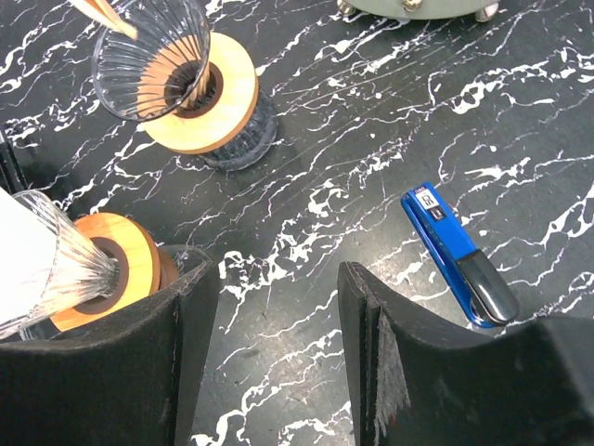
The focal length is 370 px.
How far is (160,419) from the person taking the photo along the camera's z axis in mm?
80

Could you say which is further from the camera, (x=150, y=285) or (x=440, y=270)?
(x=440, y=270)

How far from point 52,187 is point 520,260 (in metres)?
0.571

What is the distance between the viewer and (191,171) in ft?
1.468

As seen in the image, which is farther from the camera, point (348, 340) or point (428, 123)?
point (428, 123)

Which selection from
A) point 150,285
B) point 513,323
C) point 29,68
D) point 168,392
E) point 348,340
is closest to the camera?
point 168,392

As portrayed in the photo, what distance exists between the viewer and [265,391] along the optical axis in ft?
1.255

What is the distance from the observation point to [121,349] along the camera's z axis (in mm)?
62

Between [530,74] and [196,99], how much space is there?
34.8 cm

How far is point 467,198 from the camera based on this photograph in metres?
0.377

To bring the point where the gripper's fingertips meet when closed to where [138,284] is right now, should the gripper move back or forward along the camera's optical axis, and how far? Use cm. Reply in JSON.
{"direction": "forward", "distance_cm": 12.4}

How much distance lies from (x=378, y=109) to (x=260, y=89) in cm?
13.6

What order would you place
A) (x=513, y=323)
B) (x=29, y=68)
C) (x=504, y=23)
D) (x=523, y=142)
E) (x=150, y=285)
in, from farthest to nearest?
(x=29, y=68)
(x=504, y=23)
(x=523, y=142)
(x=513, y=323)
(x=150, y=285)

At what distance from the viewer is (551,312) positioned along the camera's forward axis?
342 mm

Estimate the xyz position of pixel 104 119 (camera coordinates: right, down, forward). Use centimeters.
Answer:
(-26.1, -14.4, 48.9)

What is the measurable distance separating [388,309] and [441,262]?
0.987 ft

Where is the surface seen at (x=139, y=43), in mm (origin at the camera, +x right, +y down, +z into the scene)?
(-138, -159, 315)

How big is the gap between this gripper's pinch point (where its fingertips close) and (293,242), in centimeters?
25.6

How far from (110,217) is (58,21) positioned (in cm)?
44.1

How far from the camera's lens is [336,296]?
0.385 metres

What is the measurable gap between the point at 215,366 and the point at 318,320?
0.125m

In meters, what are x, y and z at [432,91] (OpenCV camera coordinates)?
(0.150, -0.150, 0.405)

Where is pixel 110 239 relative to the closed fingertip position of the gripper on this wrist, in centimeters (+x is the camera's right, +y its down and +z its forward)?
(-13.9, -0.7, 13.6)

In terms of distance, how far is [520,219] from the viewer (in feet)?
1.190

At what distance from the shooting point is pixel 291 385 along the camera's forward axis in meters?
0.378

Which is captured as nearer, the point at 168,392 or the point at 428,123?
the point at 168,392

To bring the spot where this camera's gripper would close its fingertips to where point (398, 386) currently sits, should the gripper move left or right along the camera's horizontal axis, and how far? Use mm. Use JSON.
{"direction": "right", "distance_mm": 28}
